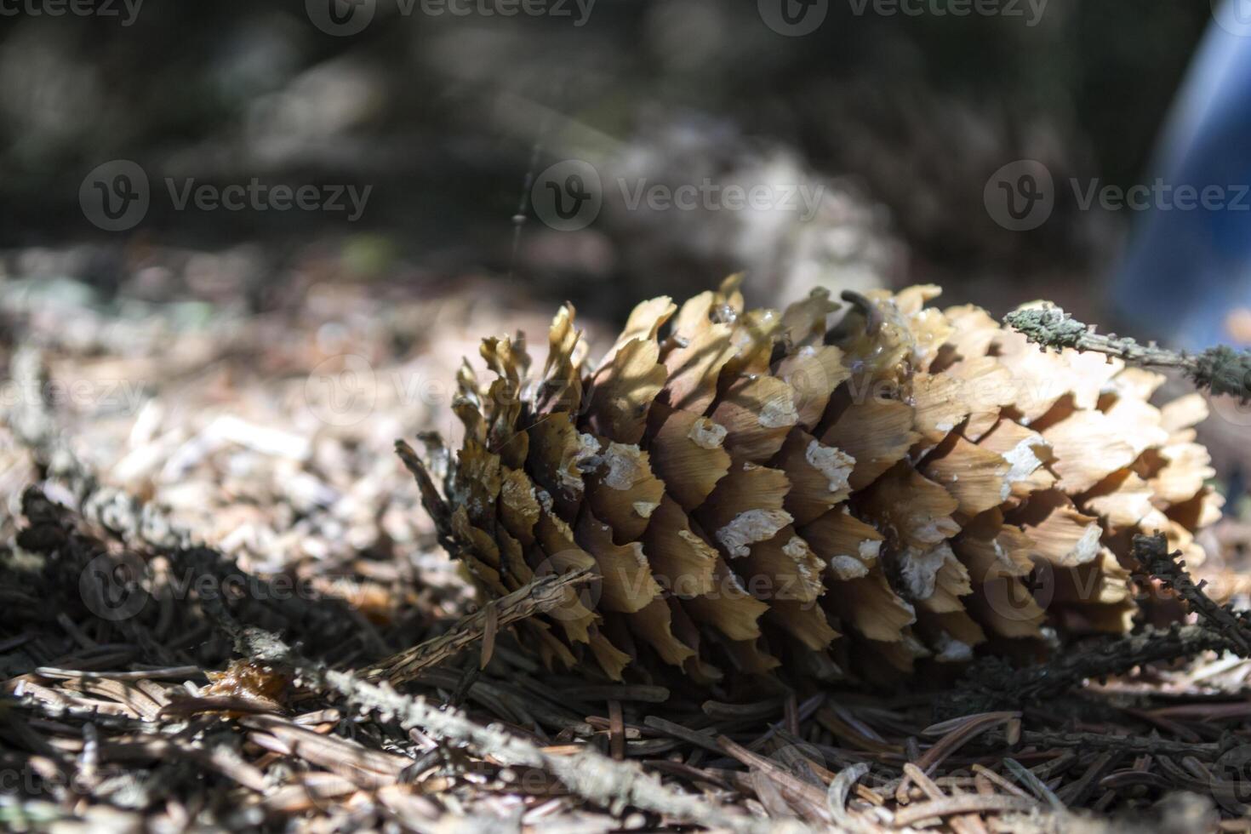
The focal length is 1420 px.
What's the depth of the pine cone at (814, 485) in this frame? 18.2 centimeters.
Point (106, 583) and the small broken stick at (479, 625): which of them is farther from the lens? Point (106, 583).
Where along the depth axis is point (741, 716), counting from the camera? 18.9 centimeters.
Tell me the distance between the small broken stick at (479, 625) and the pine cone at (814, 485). 4.6 centimeters.
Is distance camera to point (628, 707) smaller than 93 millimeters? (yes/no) No.
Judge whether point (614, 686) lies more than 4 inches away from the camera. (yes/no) Yes.
